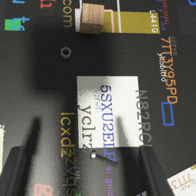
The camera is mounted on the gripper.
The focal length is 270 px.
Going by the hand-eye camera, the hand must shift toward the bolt down.
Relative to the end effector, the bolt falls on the right.
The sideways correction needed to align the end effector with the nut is 0.014 m left.
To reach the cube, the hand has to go right.
